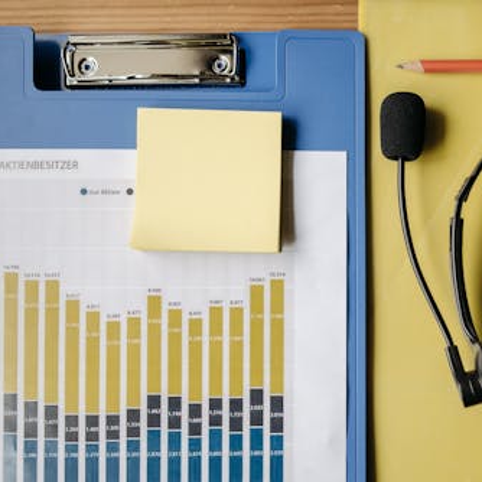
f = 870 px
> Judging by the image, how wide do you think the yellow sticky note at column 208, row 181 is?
Approx. 3.0 inches.
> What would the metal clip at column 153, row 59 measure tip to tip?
Approx. 3.9 inches.
